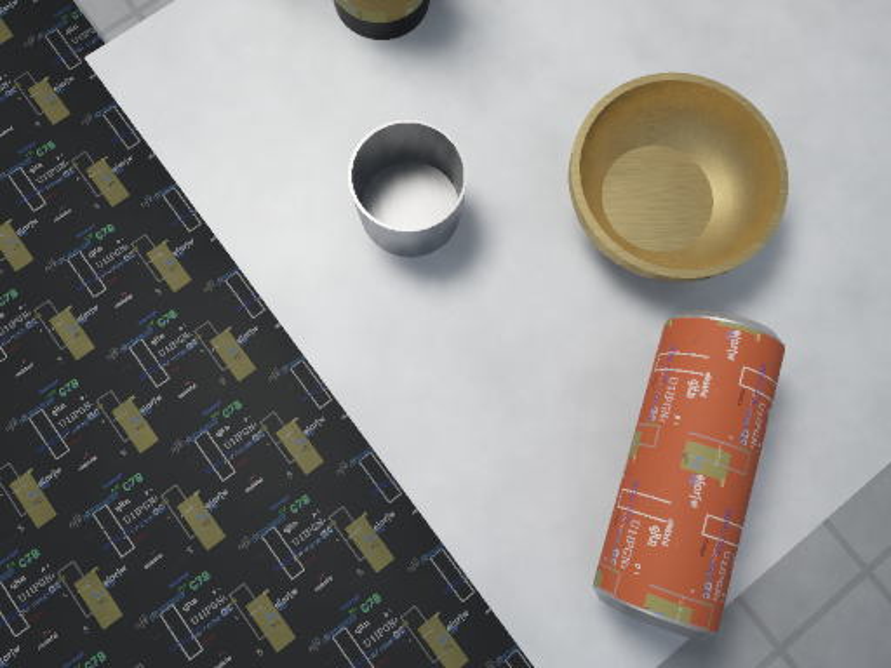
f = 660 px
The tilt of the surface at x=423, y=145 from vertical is 1 degree.
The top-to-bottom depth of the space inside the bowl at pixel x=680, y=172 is 32 mm.
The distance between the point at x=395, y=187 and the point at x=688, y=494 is 203 mm.
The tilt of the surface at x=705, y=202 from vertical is 87 degrees.
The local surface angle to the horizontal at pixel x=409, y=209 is 0 degrees.
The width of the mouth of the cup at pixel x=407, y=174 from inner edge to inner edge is 52 mm.
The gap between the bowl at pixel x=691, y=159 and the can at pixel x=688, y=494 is 15 mm.
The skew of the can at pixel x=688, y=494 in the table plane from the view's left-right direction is 72 degrees.
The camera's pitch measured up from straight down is 10 degrees.
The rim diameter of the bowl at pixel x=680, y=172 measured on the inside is 96 mm.
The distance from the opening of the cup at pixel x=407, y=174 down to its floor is 40 mm.
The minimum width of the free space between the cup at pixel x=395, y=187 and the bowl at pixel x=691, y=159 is 50 mm.
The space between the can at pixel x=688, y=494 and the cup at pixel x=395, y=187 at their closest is 110 mm.
